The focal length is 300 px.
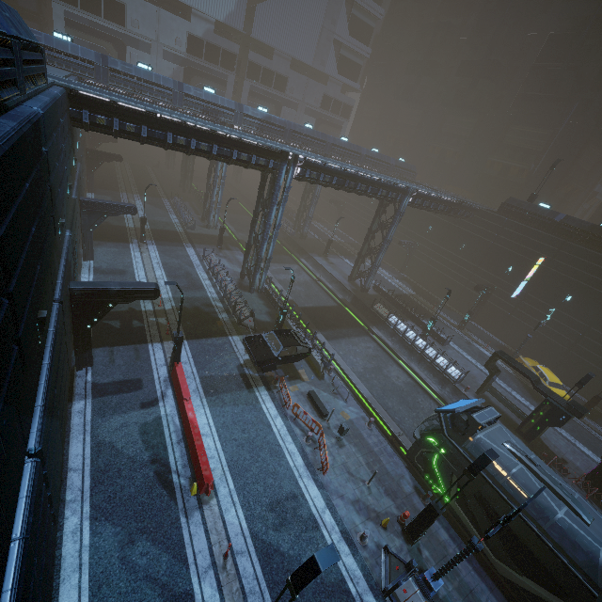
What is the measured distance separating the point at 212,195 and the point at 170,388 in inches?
1022

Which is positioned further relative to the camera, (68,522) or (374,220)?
(374,220)

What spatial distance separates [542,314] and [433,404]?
18238mm

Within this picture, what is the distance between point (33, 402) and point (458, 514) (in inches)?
683

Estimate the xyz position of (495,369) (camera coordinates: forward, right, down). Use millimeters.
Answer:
(23156, 14943, 5246)

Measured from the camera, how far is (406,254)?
43.5 m

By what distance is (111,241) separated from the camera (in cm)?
2772

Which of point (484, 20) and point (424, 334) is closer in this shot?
point (424, 334)

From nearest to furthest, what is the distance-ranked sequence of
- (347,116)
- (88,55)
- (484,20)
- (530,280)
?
(88,55)
(530,280)
(484,20)
(347,116)

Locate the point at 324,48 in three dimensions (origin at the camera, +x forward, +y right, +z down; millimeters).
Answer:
(54906, 4204, -46070)

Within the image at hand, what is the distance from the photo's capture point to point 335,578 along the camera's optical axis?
11125 mm

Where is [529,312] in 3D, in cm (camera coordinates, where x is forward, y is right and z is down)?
(3212, 2434, 125)

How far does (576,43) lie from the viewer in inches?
1458

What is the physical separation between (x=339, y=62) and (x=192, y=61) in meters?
27.9

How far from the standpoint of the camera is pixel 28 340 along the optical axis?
19.0 feet

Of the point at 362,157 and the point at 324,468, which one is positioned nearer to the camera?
the point at 324,468

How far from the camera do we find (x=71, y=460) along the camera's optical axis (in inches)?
467

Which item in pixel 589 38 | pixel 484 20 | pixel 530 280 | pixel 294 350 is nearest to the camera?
pixel 294 350

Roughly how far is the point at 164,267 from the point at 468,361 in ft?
95.2

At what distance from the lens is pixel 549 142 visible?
138ft

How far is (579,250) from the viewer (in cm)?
2861

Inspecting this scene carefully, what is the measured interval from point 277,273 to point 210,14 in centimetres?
4208

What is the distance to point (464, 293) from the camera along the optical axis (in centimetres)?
3784
